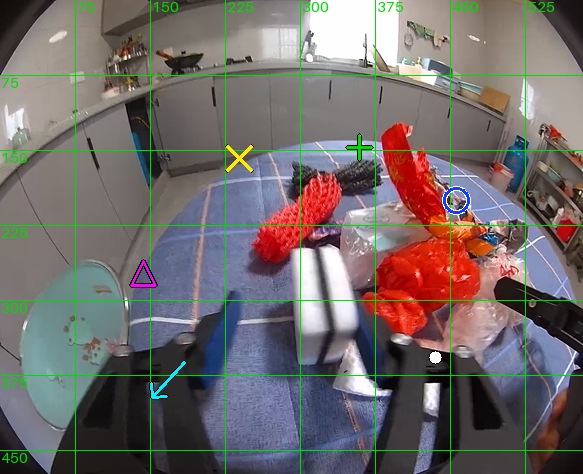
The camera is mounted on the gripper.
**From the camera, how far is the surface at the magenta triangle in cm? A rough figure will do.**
~17 cm

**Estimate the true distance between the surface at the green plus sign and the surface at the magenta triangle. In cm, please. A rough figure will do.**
~39 cm

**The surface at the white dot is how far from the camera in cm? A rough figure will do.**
~6 cm

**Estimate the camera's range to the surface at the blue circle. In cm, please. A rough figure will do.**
~25 cm

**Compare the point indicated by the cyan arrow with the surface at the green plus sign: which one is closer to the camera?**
the point indicated by the cyan arrow

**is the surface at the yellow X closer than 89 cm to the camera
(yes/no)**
no

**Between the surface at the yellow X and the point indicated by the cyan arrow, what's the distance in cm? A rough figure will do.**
~172 cm

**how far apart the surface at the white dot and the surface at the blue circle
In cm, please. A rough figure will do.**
~27 cm

